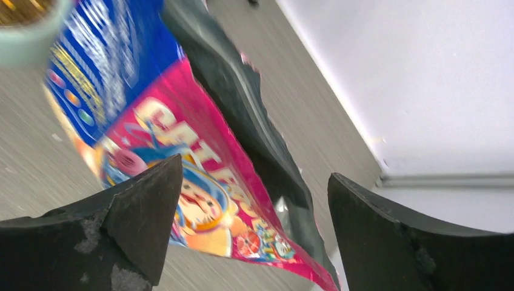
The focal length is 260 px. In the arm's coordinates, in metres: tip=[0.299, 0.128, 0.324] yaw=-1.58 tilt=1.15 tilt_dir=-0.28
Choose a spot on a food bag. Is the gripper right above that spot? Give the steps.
Food bag: at (138, 113)
Going straight down, the gripper lands at: (228, 179)
Error right in the picture ≈ -0.057 m
Error up in the picture ≈ 0.042 m
Picture right, in the arm's axes = (cos(yaw), sin(yaw)) = (cos(-1.58), sin(-1.58)) = (-0.009, -1.000)
Picture up, in the arm's axes = (-sin(yaw), cos(yaw)) = (1.000, -0.009)
Move = error right × picture right + error up × picture up = -0.057 × (-0.009, -1.000) + 0.042 × (1.000, -0.009) = (0.043, 0.057) m
Goal = tip + move = (0.299, 0.128) + (0.043, 0.057) = (0.342, 0.185) m
Distance to move = √(0.043² + 0.057²) = 0.071 m
Lined up (within 0.02 m)? 0.071 ≥ 0.02, so no
